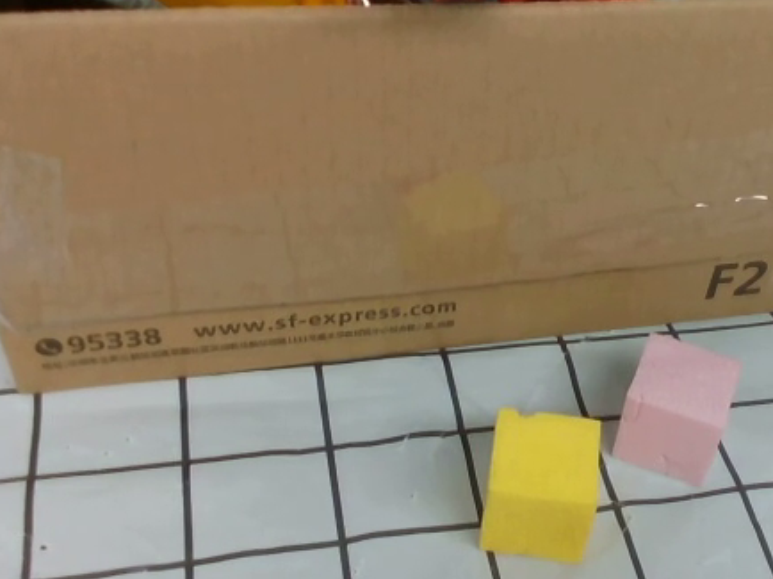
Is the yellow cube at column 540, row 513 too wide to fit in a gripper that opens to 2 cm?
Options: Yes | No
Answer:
Yes
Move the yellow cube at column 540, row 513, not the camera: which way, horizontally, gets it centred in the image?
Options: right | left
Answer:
left
